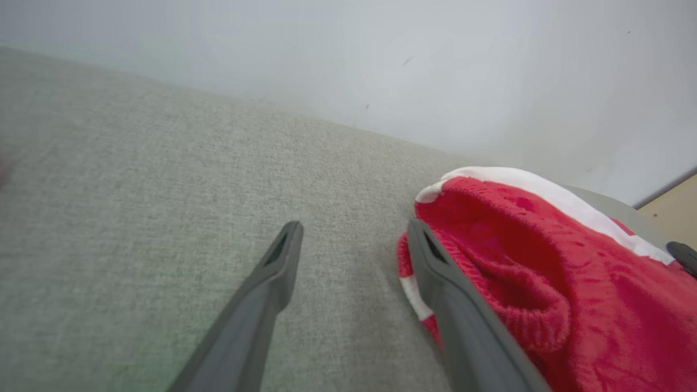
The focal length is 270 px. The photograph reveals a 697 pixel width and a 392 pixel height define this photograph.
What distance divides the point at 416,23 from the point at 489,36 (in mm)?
133

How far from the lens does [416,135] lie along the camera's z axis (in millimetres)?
560

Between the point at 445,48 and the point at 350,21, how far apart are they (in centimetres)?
16.5

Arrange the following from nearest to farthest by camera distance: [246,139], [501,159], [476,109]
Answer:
[246,139]
[476,109]
[501,159]

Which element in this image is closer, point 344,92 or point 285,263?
point 285,263

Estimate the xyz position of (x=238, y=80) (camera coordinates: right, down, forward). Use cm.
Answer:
(-16.6, -19.3, 40.3)

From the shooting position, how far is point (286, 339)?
0.091 metres

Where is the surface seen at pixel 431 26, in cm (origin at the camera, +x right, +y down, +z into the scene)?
(12.7, -27.5, 40.1)

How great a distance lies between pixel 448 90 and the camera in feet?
1.615

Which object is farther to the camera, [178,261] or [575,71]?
[575,71]

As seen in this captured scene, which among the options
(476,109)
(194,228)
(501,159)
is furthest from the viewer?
(501,159)

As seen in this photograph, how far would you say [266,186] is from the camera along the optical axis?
138 mm

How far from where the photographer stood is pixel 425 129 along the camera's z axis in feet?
1.815

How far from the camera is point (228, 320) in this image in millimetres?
63

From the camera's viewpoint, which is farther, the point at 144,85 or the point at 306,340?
the point at 144,85

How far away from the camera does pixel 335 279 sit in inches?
4.57

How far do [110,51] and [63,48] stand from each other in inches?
2.13

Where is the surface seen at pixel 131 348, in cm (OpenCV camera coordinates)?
(-6.1, 4.0, 7.3)

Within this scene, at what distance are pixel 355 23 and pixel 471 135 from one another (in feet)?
1.160

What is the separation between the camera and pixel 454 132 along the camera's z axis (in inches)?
22.58

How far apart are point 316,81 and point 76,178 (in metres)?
0.387

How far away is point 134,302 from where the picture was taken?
8.1cm

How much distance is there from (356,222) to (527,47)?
524 millimetres
